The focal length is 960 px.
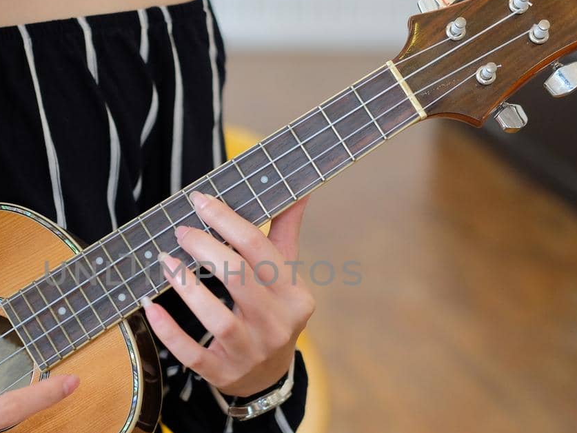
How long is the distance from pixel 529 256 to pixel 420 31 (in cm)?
194

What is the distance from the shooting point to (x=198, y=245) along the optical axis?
62cm

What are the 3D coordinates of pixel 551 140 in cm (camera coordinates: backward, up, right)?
(-291, 22, 76)

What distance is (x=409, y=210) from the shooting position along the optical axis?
2836 millimetres

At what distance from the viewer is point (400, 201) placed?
291 centimetres

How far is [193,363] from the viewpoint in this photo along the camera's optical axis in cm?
63

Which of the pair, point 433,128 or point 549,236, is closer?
point 549,236

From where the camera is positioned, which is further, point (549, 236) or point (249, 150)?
point (549, 236)

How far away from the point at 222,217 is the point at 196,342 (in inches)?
3.6

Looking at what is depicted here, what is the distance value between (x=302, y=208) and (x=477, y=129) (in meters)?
3.02

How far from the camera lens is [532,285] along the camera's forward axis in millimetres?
2358

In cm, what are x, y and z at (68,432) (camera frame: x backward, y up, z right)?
(-64, -15, -15)

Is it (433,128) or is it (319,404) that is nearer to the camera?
(319,404)

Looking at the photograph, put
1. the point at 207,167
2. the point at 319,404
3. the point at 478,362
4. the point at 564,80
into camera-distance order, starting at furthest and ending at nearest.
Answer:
the point at 478,362, the point at 319,404, the point at 207,167, the point at 564,80

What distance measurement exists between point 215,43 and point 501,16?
256mm

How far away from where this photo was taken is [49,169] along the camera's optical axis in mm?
742

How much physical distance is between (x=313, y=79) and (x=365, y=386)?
2.24 m

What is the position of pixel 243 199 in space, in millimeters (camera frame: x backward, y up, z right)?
(-652, 11, -31)

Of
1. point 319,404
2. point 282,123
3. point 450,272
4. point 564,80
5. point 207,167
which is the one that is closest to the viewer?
point 564,80

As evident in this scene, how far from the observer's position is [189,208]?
653 mm

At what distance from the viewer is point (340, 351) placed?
6.73 ft

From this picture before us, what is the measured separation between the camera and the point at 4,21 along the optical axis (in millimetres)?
733
